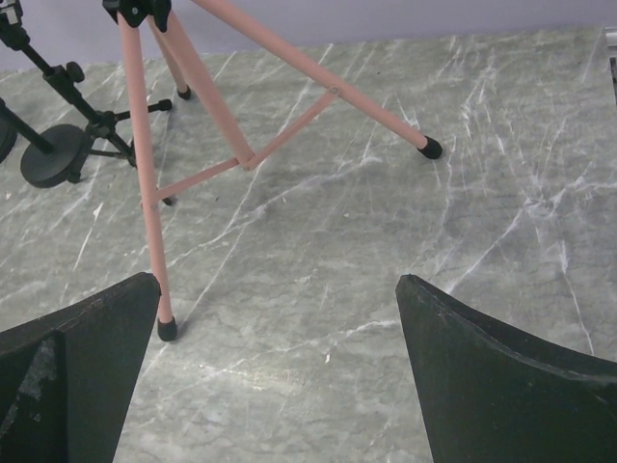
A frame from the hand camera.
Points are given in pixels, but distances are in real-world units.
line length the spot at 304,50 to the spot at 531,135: 32.3 cm.
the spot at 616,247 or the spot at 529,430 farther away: The spot at 616,247.
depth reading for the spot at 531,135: 45.4 cm.
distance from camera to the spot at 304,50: 59.7 cm.
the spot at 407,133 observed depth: 42.8 cm.
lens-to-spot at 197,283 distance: 46.4 cm.
